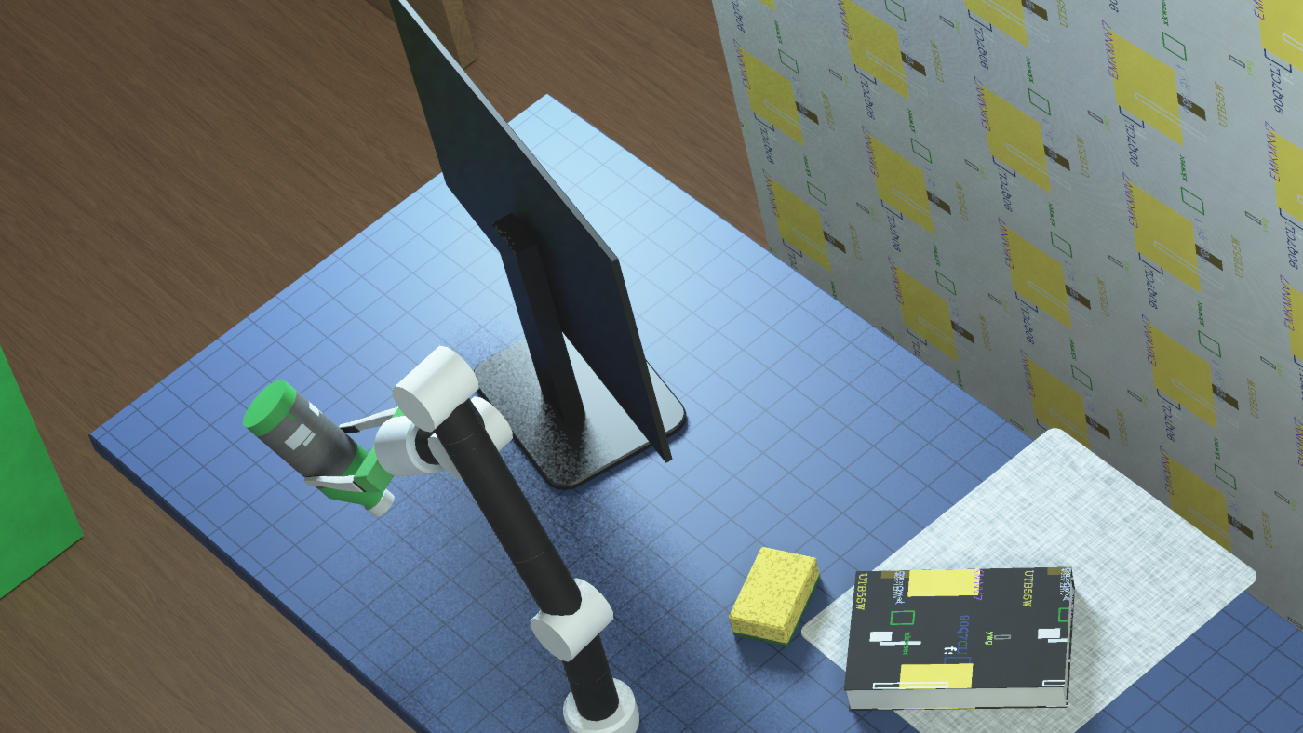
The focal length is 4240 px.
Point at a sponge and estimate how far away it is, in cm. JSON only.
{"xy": [774, 596], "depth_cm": 434.0}
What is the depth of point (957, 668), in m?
4.235
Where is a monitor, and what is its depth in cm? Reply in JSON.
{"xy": [557, 284], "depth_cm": 439.8}
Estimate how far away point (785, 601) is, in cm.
433.3
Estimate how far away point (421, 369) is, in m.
4.016
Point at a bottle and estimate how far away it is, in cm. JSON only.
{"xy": [310, 442], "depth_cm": 432.4}
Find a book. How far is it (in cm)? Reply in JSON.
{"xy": [960, 639], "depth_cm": 425.8}
